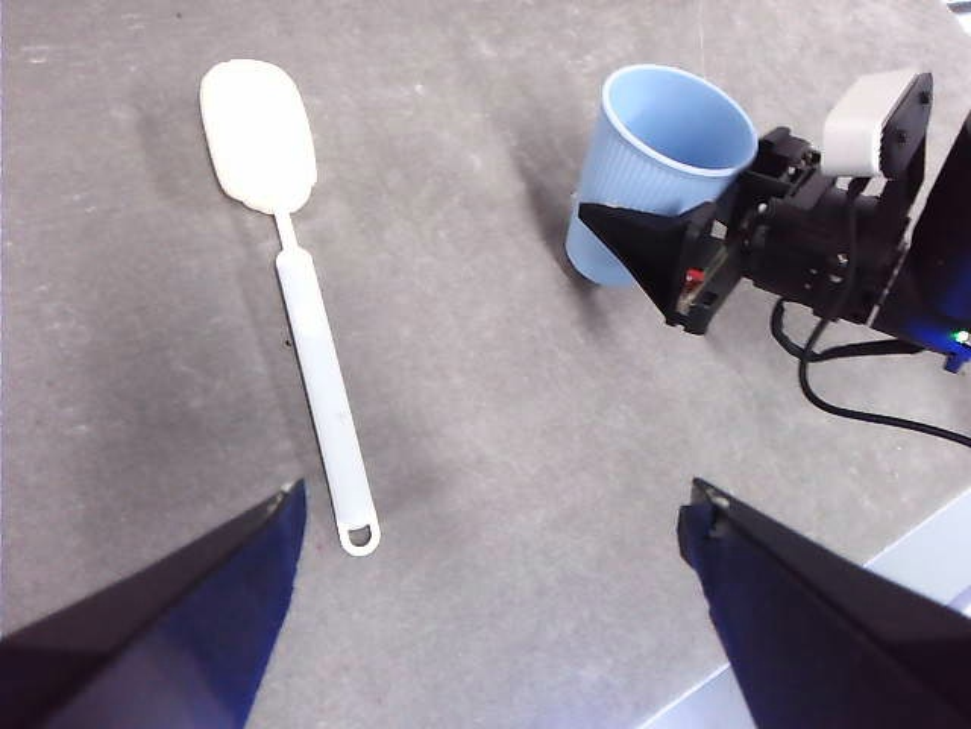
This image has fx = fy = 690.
If the gripper were directly over the blue ribbed cup but should be over the handle, which way should it shift to correct the error, left or right? Answer: Left
Suppose the handle is dragged straight away from the blue ribbed cup. Which way does it move in the camera's view, left or right? Answer: Left
Suppose the gripper picks items starting from the bottom of the frame and working up. Which of the handle or the blue ribbed cup does it pick first? Answer: The handle
